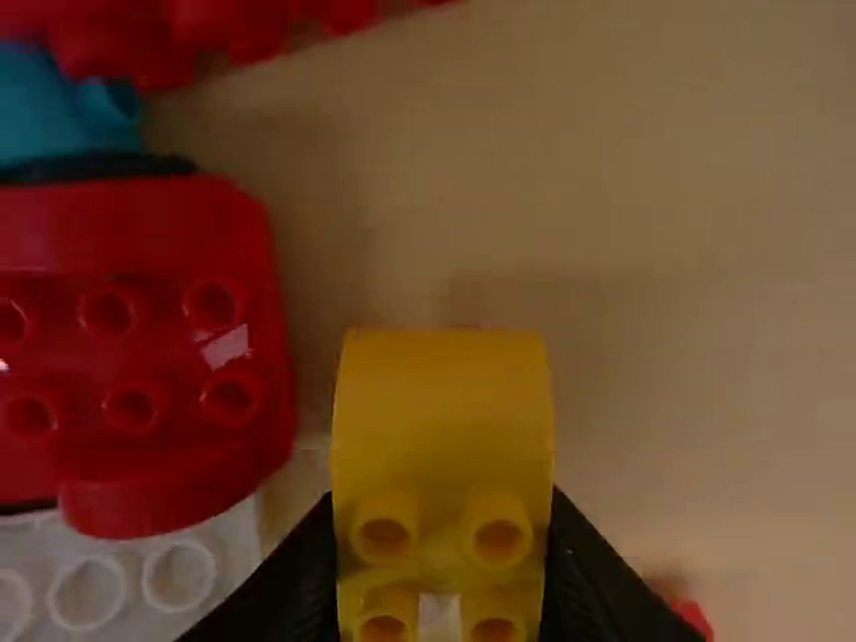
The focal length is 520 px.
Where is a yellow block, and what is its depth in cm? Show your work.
Position in the image: (442, 458)
Opposite edges: (442, 331), (442, 594)
Apparent span = 594 - 331 = 263 px
Physical span ≈ 4.0 cm
Depth = focal length * physical span / apparent span = 520 * 4.0 / 263 = 7.9 cm
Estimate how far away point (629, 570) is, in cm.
6.4
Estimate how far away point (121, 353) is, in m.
0.079
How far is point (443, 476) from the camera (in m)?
0.074
